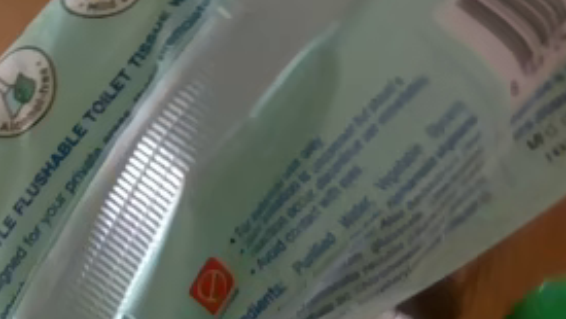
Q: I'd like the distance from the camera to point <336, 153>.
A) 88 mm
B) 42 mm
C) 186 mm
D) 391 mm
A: A) 88 mm
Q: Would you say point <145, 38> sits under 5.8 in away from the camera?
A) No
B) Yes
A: B) Yes
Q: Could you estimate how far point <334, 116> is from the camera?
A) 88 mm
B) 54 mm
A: A) 88 mm
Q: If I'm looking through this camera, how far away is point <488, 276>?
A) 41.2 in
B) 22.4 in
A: B) 22.4 in
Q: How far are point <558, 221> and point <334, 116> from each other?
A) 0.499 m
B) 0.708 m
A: A) 0.499 m
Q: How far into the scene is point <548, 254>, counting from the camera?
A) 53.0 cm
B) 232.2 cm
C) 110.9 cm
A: A) 53.0 cm
